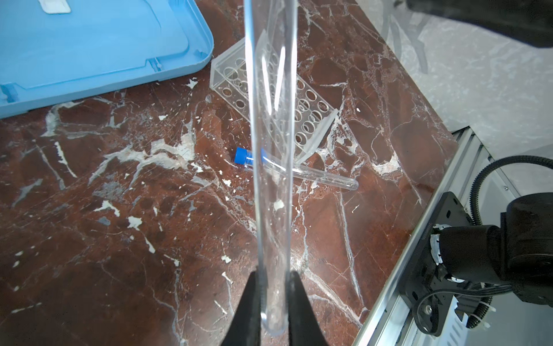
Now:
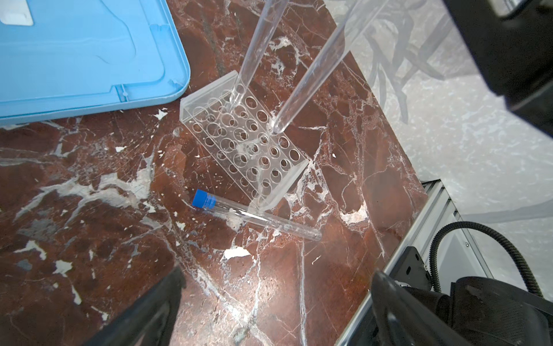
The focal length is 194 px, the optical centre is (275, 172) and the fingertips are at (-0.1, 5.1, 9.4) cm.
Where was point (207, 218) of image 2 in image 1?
[249, 175]
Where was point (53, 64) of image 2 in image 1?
[93, 46]
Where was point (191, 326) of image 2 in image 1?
[252, 270]
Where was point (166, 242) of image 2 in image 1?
[217, 198]
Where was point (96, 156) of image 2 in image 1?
[144, 125]
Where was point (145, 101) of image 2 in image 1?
[177, 69]
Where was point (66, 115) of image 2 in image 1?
[112, 89]
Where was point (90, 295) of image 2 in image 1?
[161, 245]
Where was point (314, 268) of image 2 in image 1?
[355, 216]
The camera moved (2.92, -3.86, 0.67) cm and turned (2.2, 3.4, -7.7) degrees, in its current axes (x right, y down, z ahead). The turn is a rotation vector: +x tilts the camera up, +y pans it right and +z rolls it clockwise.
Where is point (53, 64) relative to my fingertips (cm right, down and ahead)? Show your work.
In image 1: (93, 46)
Lens distortion: small
With the camera's turn undone = (93, 46) rotated by (-2.2, -3.4, 7.7) degrees = (95, 25)
Disparity in x = 95 - 53 = 42 px
Pixels from centre = 95 - 275 = -180 px
Depth = (focal length * move right - pixels from centre * move ahead) / disparity = (194 * 2.92 - (-180) * 0.67) / 42 = (566.48 - (-120.6)) / 42 = 687.08 / 42 = 16.4 cm
Right of the camera ≈ -18.8 cm
Down from the camera ≈ -8.5 cm
Offset = (right, down, depth) - fingertips = (-18.8, -8.5, 16.4) - (-0.1, 5.1, 9.4) = (-18.7, -13.6, 7.0) cm
Would the fingertips close on that exact spot? no
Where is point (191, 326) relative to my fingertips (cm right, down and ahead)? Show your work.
In image 1: (252, 270)
Lens distortion: small
With the camera's turn undone = (252, 270) rotated by (-2.2, -3.4, 7.7) degrees = (226, 276)
Disparity in y = 276 - 326 = -50 px
Pixels from centre = 276 - 172 = 104 px
Depth = (focal length * move down - pixels from centre * move ahead) / disparity = (194 * (-3.86) - 104 * 0.67) / (-50) = (-748.84 - 69.68) / (-50) = -818.52 / (-50) = 16.4 cm
Right of the camera ≈ -7.1 cm
Down from the camera ≈ 12.2 cm
Offset = (right, down, depth) - fingertips = (-7.1, 12.2, 16.4) - (-0.1, 5.1, 9.4) = (-7.0, 7.1, 7.0) cm
Would the fingertips close on that exact spot? no
